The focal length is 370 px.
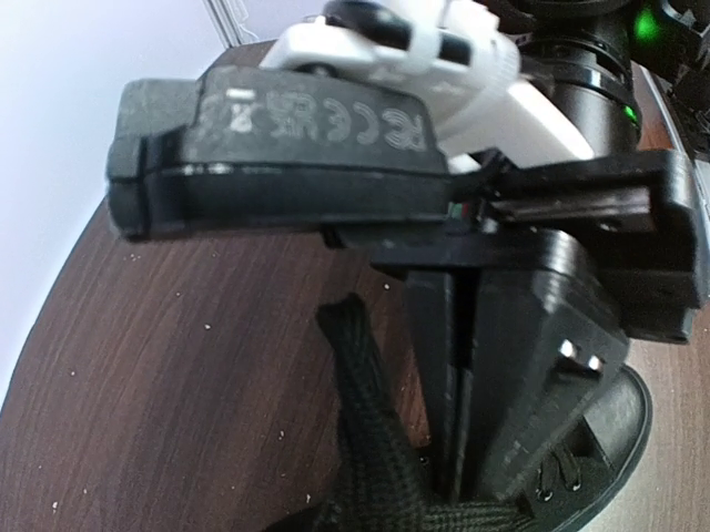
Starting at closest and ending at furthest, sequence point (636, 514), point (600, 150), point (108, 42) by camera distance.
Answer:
point (600, 150) < point (636, 514) < point (108, 42)

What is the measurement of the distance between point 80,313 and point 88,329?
0.032 m

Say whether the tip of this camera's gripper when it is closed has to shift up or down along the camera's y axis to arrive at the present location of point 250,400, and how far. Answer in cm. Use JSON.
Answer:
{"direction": "down", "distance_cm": 3.7}

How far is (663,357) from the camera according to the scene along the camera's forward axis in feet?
0.674

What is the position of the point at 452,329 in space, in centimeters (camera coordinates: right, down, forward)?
(2.3, 1.4, 9.7)

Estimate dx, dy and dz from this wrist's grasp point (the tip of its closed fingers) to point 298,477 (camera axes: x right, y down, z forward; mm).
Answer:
(-45, 79, 127)

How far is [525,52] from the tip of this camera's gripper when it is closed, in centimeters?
14.1

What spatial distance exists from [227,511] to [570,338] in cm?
25.0

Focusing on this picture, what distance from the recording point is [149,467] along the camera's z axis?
0.238 meters

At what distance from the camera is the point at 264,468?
0.743 feet

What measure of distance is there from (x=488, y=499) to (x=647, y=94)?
50.4 cm

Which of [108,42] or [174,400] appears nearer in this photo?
[174,400]

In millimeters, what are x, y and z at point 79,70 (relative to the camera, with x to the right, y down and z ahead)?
(-402, -292, 364)

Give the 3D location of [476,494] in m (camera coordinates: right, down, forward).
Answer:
(0.030, 0.058, 0.085)

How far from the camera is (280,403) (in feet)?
0.814

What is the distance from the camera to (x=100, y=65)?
393 mm

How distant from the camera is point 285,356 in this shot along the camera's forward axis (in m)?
0.266

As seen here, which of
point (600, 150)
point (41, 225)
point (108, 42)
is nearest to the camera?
point (600, 150)

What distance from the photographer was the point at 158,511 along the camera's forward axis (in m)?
0.218

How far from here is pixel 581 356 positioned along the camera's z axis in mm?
71

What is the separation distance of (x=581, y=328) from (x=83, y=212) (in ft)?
1.906

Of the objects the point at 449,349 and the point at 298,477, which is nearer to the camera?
the point at 449,349

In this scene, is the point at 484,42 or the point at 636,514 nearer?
the point at 484,42

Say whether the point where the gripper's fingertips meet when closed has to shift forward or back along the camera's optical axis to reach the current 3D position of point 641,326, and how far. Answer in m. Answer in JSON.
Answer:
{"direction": "back", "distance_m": 0.027}

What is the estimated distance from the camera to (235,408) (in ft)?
0.827

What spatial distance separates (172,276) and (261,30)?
579mm

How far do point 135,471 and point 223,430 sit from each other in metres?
0.095
